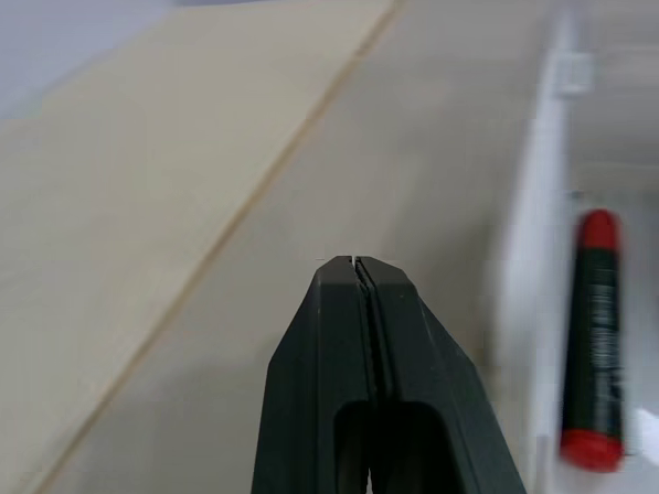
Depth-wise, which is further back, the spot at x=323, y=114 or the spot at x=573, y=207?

the spot at x=323, y=114

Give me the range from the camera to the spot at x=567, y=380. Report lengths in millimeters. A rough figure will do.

142 millimeters

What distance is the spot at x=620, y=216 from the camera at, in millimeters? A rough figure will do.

189 millimeters

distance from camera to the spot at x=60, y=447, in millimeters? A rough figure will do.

180 millimeters

